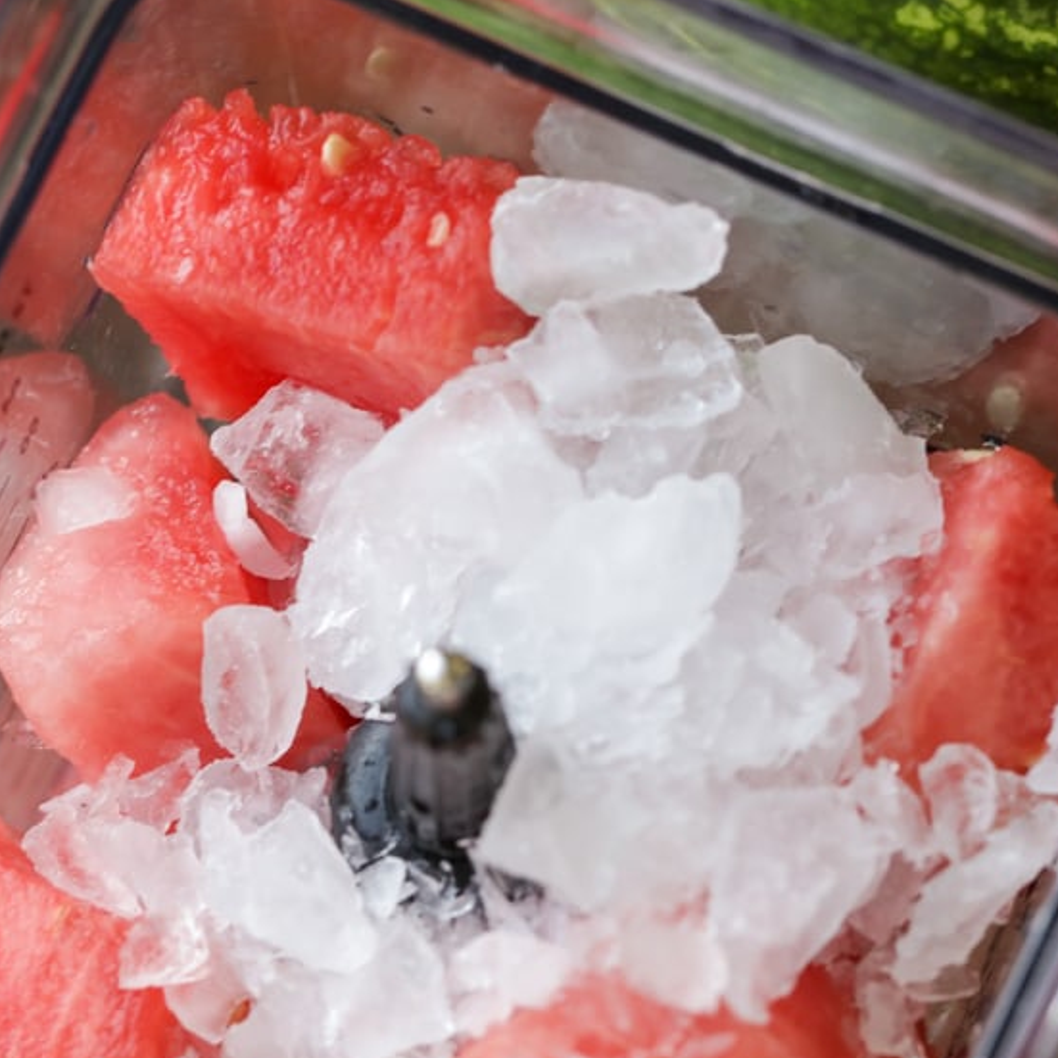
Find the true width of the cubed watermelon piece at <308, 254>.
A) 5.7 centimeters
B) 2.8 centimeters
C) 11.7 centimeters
A) 5.7 centimeters
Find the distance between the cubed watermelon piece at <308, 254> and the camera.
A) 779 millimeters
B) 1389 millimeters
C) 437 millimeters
C) 437 millimeters
